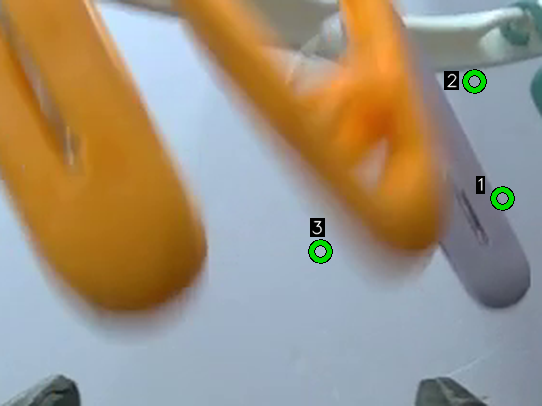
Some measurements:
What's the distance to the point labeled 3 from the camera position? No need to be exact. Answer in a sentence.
The point labeled 3 sits about 777 millimetres away.
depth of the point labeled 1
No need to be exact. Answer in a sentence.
It's roughly 785 millimetres from the lens.
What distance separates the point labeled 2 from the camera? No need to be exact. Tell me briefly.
808 millimetres, roughly.
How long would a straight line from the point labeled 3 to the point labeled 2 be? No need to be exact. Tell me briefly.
Looks like 221 millimetres.
